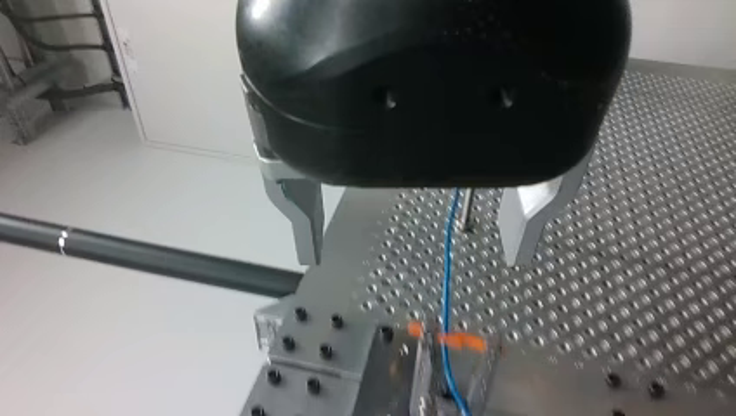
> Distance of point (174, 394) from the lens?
Relative to the camera, point (174, 394) sits at a depth of 45.9 inches.
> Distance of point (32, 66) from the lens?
Relative to the camera, point (32, 66) sits at a depth of 74.8 inches.
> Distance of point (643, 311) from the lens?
Relative to the camera, point (643, 311) sits at a depth of 17.6 inches.
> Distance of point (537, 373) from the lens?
Relative to the camera, point (537, 373) sits at a depth of 15.6 inches.
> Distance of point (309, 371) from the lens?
Relative to the camera, point (309, 371) sits at a depth of 15.3 inches.
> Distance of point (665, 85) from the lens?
Relative to the camera, point (665, 85) sits at a depth of 31.9 inches.
